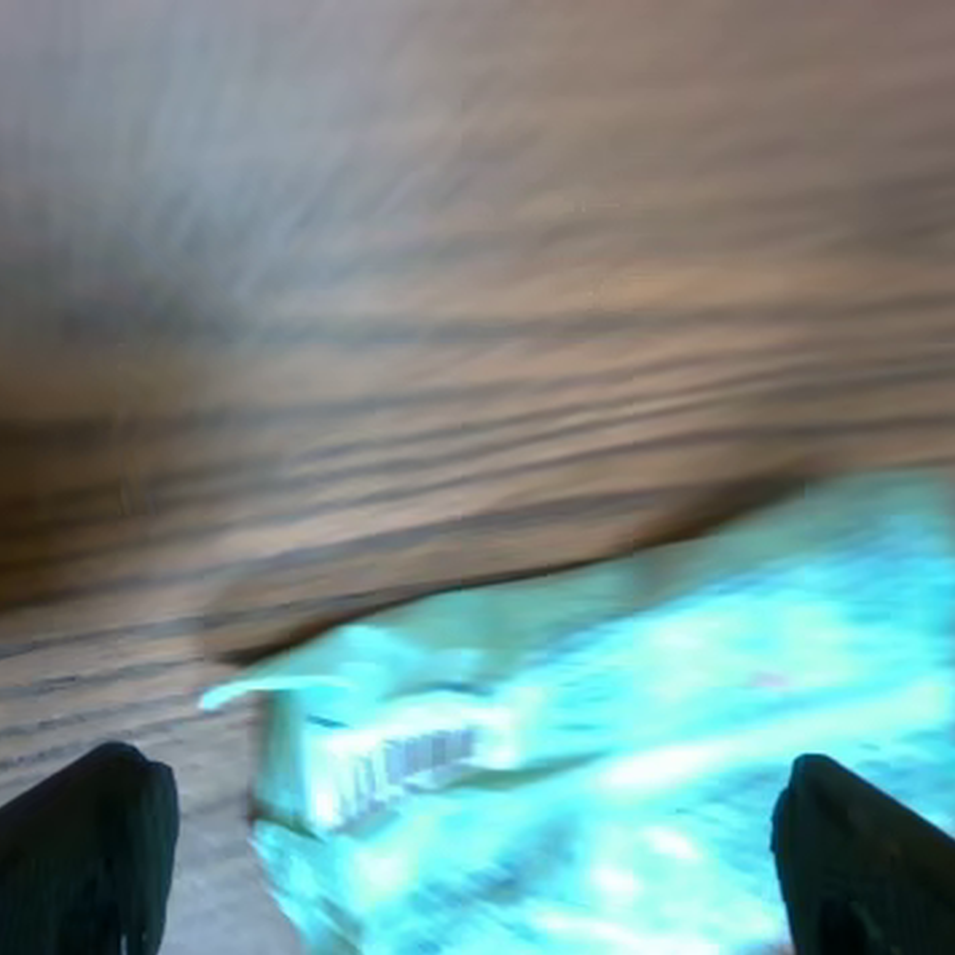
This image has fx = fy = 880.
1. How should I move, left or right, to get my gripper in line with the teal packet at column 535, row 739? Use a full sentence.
The teal packet at column 535, row 739 is positioned to the gripper's right.
